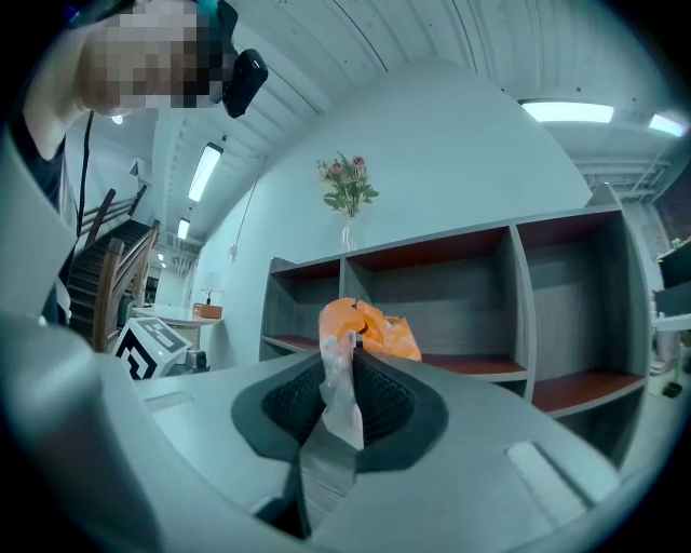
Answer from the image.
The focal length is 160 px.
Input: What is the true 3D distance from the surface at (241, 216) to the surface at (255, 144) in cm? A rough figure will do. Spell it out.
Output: Eighty-eight centimetres
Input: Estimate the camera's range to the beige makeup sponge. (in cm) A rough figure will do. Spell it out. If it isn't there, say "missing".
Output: missing
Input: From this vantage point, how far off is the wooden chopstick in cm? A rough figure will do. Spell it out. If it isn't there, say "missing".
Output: missing
